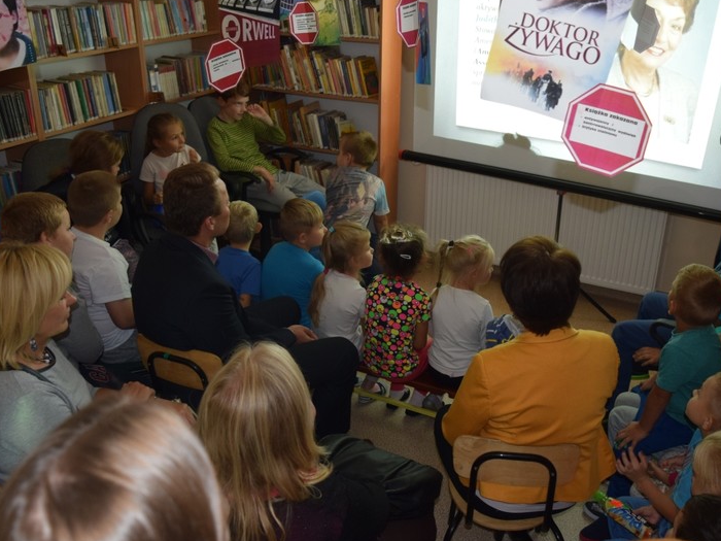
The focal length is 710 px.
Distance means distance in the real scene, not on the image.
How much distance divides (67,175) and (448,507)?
2401 mm

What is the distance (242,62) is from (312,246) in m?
0.86

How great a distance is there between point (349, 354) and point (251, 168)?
2.21 m

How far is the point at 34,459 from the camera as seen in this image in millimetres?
628

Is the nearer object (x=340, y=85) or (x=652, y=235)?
(x=652, y=235)

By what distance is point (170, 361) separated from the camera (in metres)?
2.37

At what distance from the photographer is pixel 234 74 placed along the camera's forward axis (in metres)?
3.13

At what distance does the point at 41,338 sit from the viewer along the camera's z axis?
76.5 inches

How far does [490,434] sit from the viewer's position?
198cm

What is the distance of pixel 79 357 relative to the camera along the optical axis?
2543mm

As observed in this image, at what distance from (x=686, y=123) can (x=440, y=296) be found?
6.20ft

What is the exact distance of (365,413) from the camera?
10.7 feet

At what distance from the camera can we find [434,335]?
8.97 feet

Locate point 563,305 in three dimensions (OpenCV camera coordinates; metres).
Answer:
(0.55, 0.09, 1.89)

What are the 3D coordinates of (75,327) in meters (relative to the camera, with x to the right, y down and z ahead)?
(-0.99, 0.20, 2.48)

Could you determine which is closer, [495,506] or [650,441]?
[495,506]

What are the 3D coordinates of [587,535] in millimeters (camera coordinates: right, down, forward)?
(804, 937, 2485)

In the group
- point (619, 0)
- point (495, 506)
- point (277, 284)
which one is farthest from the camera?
point (277, 284)

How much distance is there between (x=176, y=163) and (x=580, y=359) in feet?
9.43

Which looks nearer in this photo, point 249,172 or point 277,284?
point 277,284

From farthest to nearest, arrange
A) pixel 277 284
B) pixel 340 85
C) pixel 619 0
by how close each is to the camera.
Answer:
1. pixel 340 85
2. pixel 277 284
3. pixel 619 0

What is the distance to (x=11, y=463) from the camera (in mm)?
1799

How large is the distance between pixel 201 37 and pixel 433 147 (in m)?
1.85
